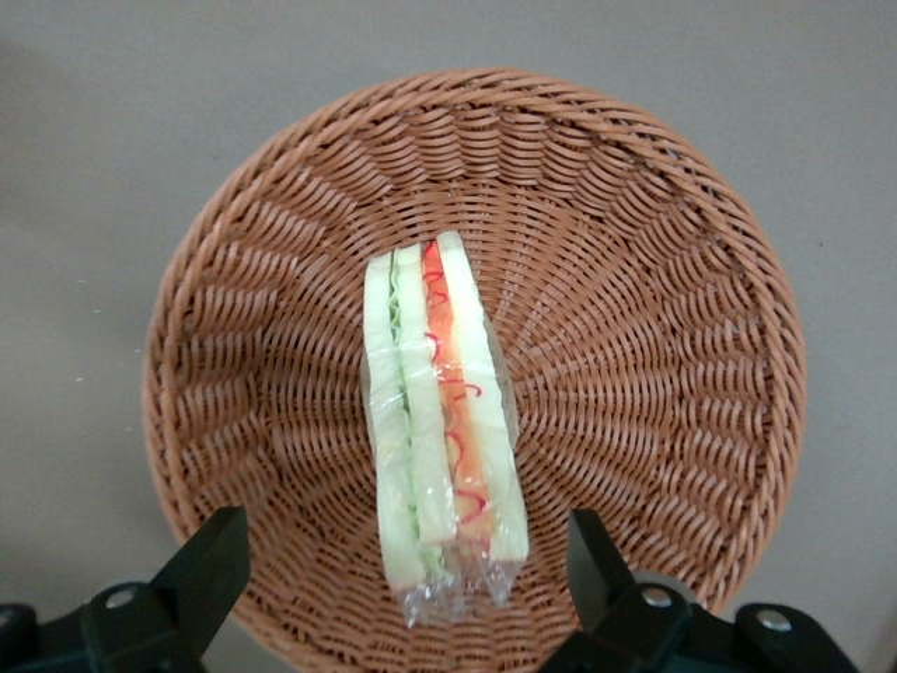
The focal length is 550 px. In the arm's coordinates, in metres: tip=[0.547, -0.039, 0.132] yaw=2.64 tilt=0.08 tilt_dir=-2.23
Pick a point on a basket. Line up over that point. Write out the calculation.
Basket: at (639, 304)
Where the gripper would land: (414, 496)
Error right in the image: about 0.108 m
Error up in the image: about 0.060 m
Image right, in the arm's axes = (cos(yaw), sin(yaw)) = (cos(2.64), sin(2.64)) = (-0.877, 0.481)
Image up, in the arm's axes = (-sin(yaw), cos(yaw)) = (-0.481, -0.877)
Move = error right * image right + error up * image up = 0.108 * (-0.877, 0.481) + 0.060 * (-0.481, -0.877) = (-0.124, -0.001) m
Target = tip + move = (0.547, -0.039) + (-0.124, -0.001) = (0.423, -0.040) m
Length of the move = sqrt((-0.124)^2 + (-0.001)^2) = 0.124 m
Lined up to begin with (within 0.02 m)? 0.124 >= 0.02, so no
